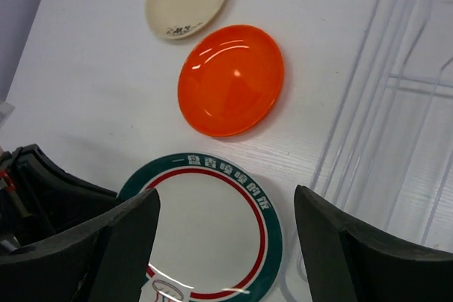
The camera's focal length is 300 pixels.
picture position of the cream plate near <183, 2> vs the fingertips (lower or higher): higher
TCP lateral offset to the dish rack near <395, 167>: 16.3 centimeters to the right
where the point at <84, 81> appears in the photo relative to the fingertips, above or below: above
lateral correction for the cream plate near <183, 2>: 7.5 centimeters to the left
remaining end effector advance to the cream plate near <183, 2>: 39.0 centimeters
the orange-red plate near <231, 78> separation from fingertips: 26.6 centimeters
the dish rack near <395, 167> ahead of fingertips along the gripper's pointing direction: 9.5 centimeters
